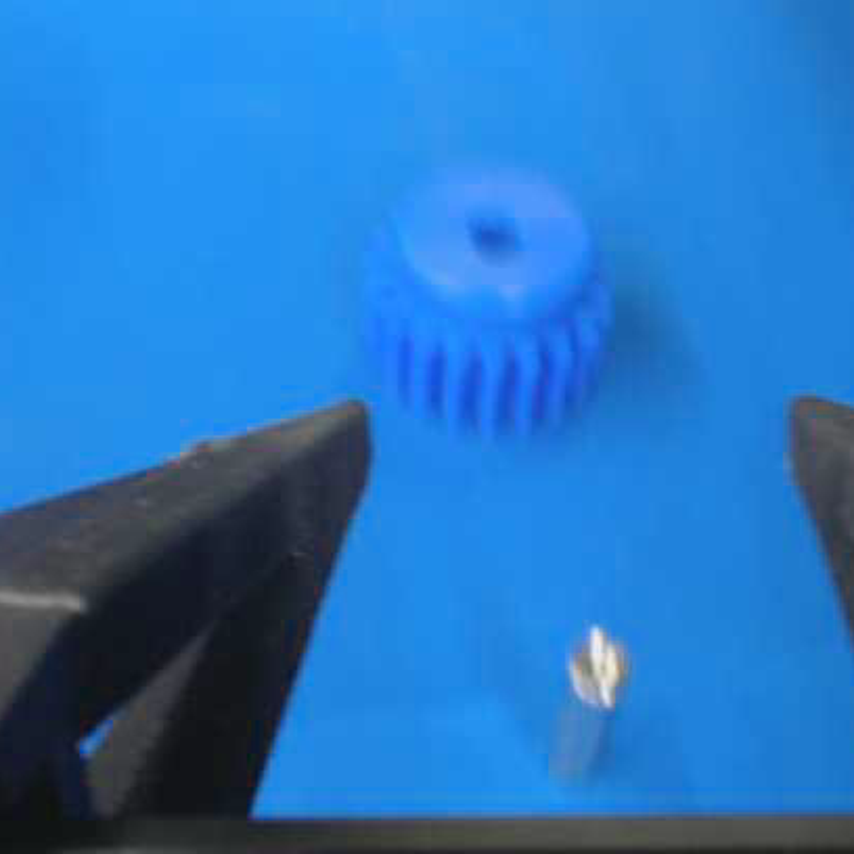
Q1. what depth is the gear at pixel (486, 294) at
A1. 33.1 cm

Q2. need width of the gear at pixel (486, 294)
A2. 6.1 cm

